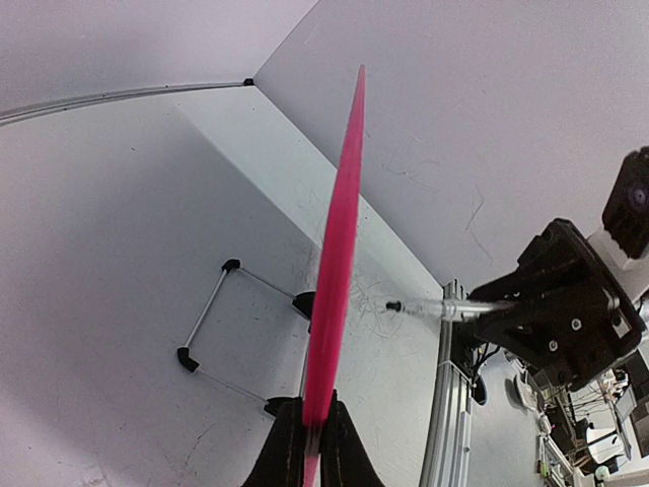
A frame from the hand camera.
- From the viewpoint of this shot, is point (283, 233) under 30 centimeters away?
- no
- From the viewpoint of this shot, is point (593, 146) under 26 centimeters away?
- no
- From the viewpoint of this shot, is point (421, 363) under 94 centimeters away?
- yes
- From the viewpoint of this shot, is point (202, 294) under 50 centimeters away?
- yes
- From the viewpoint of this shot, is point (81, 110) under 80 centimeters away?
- yes
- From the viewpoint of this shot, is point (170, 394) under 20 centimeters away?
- no
